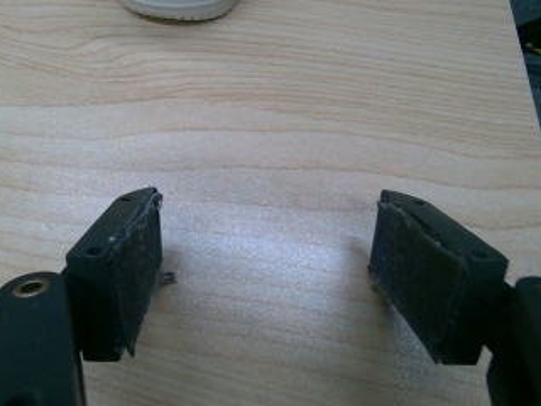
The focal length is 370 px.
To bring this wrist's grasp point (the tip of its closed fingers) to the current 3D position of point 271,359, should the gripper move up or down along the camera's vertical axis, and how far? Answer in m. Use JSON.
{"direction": "down", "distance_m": 0.034}

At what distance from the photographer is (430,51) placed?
159 mm

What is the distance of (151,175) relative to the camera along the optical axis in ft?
0.388

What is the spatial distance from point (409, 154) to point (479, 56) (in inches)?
2.54

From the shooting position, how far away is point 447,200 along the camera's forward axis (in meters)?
0.124

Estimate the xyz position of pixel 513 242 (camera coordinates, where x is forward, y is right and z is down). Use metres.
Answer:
(0.119, 0.074, 0.012)

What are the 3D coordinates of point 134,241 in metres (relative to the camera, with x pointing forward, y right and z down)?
(0.071, -0.027, 0.008)

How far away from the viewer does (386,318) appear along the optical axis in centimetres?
10.4

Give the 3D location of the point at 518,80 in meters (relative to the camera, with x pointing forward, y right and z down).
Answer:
(0.154, 0.098, -0.049)

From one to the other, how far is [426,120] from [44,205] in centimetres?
13.5

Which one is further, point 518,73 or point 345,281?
point 518,73

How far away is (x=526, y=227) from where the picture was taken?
122 millimetres

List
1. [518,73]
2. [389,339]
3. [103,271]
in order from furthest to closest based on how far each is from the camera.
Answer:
[518,73], [389,339], [103,271]

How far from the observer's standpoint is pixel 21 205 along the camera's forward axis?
109mm

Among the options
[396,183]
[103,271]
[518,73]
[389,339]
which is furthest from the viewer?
[518,73]

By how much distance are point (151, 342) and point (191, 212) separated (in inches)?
1.55

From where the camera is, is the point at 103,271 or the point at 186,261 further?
the point at 186,261

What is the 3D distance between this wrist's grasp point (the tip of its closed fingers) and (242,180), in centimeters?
1.8

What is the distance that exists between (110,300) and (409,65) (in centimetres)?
14.4

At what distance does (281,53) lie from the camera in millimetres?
151

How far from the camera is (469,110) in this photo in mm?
144

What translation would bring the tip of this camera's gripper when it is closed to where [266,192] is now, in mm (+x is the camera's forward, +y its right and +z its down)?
(6, 0, -10)

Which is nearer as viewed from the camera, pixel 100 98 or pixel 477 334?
pixel 477 334

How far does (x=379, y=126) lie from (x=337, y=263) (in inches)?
2.21

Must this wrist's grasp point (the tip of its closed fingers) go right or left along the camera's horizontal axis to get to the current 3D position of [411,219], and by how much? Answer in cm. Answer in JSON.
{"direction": "right", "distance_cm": 3.1}

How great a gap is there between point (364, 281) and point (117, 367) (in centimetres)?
7.1

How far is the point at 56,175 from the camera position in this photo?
11.5 cm
